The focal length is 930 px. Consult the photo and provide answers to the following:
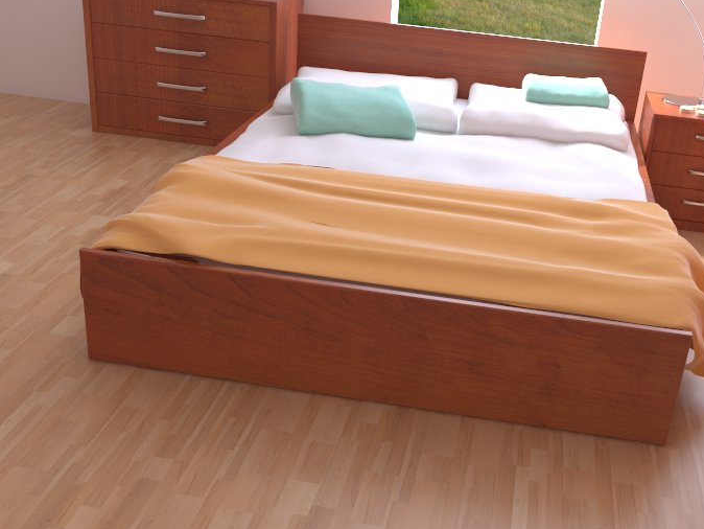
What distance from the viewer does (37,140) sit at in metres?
3.96

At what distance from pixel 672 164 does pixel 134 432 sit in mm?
2232

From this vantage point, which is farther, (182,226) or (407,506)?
(182,226)

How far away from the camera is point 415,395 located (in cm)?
220

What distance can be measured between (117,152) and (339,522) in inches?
97.0

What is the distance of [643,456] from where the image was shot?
207 cm

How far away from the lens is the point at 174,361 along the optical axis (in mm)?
2302

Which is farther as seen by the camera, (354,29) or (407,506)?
(354,29)

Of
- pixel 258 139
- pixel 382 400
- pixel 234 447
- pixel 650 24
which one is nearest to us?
pixel 234 447

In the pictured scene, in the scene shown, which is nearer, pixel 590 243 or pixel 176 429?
pixel 176 429

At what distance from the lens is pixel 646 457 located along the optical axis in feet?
6.79

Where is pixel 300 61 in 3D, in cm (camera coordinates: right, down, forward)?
(-21, -85, 398)

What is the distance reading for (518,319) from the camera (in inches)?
81.4

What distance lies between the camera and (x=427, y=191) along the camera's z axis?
264 centimetres

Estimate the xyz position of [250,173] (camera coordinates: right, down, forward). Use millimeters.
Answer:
(-290, -260, 2702)

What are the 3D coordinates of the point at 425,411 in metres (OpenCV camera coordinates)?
(0.18, 0.35, 2.21)

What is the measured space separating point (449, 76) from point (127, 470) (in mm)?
2429

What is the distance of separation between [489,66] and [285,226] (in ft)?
5.87

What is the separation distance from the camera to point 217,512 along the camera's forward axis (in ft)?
6.02

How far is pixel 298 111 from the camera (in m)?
3.18

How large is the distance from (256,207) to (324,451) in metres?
0.75

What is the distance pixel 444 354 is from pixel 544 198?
701mm

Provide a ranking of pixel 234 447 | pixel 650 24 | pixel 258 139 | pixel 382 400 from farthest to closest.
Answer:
pixel 650 24 → pixel 258 139 → pixel 382 400 → pixel 234 447
